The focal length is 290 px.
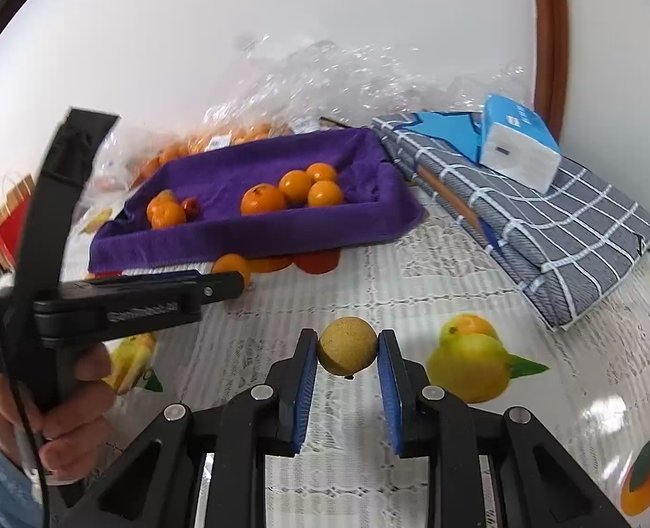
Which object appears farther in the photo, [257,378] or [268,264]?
[268,264]

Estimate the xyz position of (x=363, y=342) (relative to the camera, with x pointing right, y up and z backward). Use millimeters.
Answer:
(14, -30, -107)

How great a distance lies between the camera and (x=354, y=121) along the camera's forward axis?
400 mm

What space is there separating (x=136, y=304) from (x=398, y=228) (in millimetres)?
194

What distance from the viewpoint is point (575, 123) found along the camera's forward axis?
0.352 metres

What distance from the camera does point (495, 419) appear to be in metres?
0.063

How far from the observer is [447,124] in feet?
1.078

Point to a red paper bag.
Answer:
[11,208]

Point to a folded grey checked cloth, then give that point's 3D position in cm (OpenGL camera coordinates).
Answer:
(552, 237), at (18.3, 2.2, -17.9)

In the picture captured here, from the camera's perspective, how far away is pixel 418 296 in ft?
0.623

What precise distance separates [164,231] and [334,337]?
20.8cm

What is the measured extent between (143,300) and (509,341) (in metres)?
0.201

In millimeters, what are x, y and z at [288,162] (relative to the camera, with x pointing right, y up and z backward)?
(-50, 136, -369)

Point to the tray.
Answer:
(257,237)

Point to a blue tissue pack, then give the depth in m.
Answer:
[518,147], 0.229 m

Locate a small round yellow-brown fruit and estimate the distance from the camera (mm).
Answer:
(347,345), 105 mm

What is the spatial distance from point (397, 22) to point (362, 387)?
1.847 ft

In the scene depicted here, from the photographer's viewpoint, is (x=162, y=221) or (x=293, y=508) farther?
(x=162, y=221)

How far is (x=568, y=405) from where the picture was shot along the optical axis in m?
0.106

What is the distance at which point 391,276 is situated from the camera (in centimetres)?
20.8

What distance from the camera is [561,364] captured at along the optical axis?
126 millimetres

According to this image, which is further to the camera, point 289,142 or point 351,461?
point 289,142
